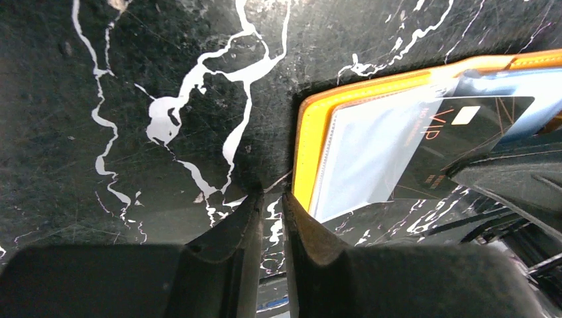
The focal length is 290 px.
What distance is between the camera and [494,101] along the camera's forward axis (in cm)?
12.8

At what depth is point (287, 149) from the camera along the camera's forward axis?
130 millimetres

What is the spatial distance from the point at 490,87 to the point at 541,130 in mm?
60

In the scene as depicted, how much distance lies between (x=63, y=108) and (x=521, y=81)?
0.574 feet

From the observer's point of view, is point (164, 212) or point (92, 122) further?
point (164, 212)

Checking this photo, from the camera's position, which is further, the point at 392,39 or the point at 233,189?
the point at 233,189

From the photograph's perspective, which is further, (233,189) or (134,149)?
(233,189)

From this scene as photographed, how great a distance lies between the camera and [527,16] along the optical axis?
118 millimetres

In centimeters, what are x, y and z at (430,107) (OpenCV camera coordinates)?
(6.8, -2.4, 12.6)

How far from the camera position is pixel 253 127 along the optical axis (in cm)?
11.3

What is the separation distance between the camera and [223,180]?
13.1 centimetres

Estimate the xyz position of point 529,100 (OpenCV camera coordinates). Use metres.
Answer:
(0.117, -0.028, 0.131)

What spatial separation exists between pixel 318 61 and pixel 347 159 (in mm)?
55

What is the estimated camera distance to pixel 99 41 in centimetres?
7.2

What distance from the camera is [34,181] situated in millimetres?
97

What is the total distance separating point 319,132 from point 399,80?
38 millimetres

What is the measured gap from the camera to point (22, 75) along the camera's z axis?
0.238ft
